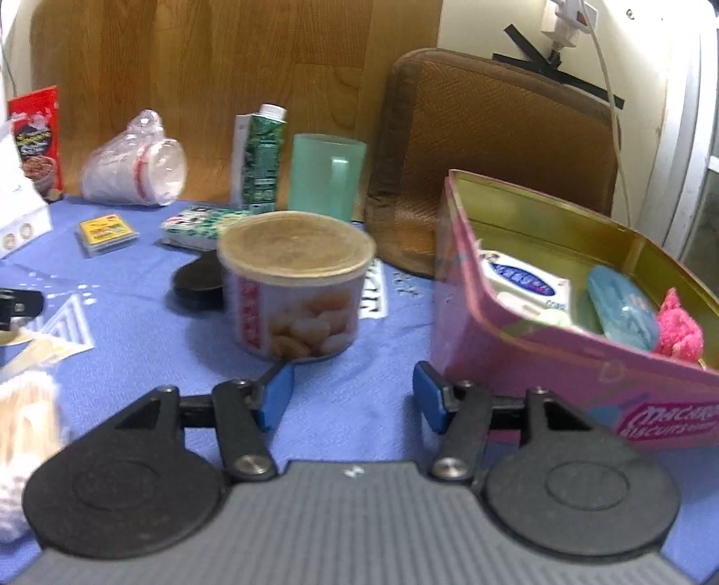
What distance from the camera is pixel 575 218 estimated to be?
13.66 inches

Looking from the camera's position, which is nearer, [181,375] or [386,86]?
[181,375]

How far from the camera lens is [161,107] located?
0.385 m

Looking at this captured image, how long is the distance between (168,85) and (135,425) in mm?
496

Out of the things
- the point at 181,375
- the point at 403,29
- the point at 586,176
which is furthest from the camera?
the point at 586,176

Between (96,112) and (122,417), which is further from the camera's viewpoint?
(96,112)

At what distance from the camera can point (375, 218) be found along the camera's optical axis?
0.382 metres

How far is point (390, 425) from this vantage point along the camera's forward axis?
0.140 m

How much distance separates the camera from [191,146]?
41.5 centimetres

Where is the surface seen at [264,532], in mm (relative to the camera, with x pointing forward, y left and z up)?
(39, 14, -37)

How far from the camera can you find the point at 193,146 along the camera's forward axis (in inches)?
16.35

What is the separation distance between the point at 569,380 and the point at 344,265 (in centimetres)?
11.2

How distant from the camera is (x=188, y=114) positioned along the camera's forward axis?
39.3 centimetres

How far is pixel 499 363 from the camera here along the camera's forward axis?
0.378 feet

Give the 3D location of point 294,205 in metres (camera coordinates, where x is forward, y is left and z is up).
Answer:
(0.349, 0.064, 0.088)

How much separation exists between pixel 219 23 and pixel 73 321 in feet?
1.360

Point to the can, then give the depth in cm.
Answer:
(297, 288), 14.6 cm

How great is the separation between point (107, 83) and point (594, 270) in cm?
72.9
